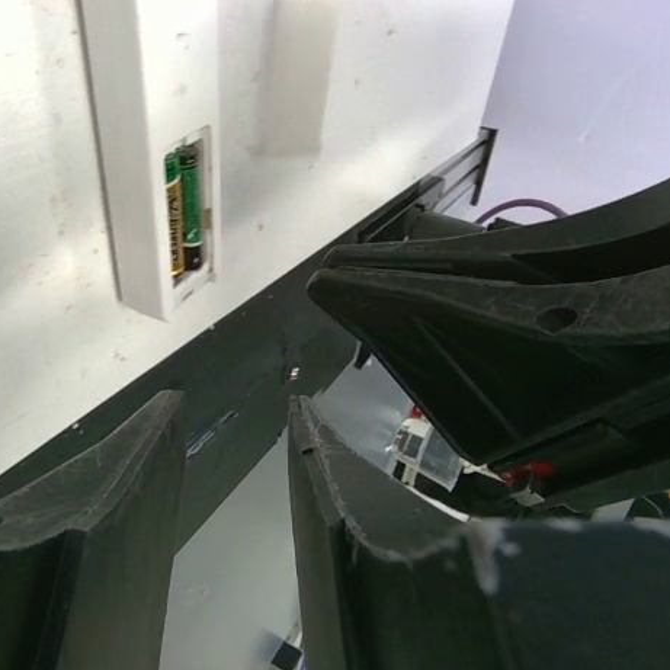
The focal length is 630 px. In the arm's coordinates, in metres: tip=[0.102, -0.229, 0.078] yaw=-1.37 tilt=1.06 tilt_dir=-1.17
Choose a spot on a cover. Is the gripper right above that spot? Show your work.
Cover: pixel (301, 71)
Going straight down, the gripper lands at: (14, 305)
Error right in the image ≈ 0.170 m
Error up in the image ≈ 0.015 m
Image right, in the arm's axes = (cos(yaw), sin(yaw)) = (cos(-1.37), sin(-1.37)) = (0.199, -0.980)
Image up, in the arm's axes = (-sin(yaw), cos(yaw)) = (0.980, 0.199)
Move = error right * image right + error up * image up = 0.170 * (0.199, -0.980) + 0.015 * (0.980, 0.199) = (0.049, -0.164) m
Target = tip + move = (0.102, -0.229) + (0.049, -0.164) = (0.151, -0.393) m
Distance to move = sqrt(0.049^2 + (-0.164)^2) = 0.171 m
Lined up (within 0.02 m)? 0.171 >= 0.02, so no
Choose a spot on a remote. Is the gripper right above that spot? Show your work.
Remote: pixel (132, 135)
Going straight down, the gripper lands at: (14, 305)
Error right in the image ≈ 0.041 m
Error up in the image ≈ 0.039 m
Image right, in the arm's axes = (cos(yaw), sin(yaw)) = (cos(-1.37), sin(-1.37)) = (0.199, -0.980)
Image up, in the arm's axes = (-sin(yaw), cos(yaw)) = (0.980, 0.199)
Move = error right * image right + error up * image up = 0.041 * (0.199, -0.980) + 0.039 * (0.980, 0.199) = (0.046, -0.032) m
Target = tip + move = (0.102, -0.229) + (0.046, -0.032) = (0.148, -0.261) m
Distance to move = sqrt(0.046^2 + (-0.032)^2) = 0.056 m
Lined up (within 0.02 m)? 0.056 >= 0.02, so no
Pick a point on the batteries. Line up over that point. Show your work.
Batteries: pixel (183, 215)
Going straight down, the gripper lands at: (14, 305)
Error right in the image ≈ 0.056 m
Error up in the image ≈ 0.006 m
Image right, in the arm's axes = (cos(yaw), sin(yaw)) = (cos(-1.37), sin(-1.37)) = (0.199, -0.980)
Image up, in the arm's axes = (-sin(yaw), cos(yaw)) = (0.980, 0.199)
Move = error right * image right + error up * image up = 0.056 * (0.199, -0.980) + 0.006 * (0.980, 0.199) = (0.017, -0.054) m
Target = tip + move = (0.102, -0.229) + (0.017, -0.054) = (0.119, -0.283) m
Distance to move = sqrt(0.017^2 + (-0.054)^2) = 0.057 m
Lined up already (within 0.02 m)? 0.057 >= 0.02, so no
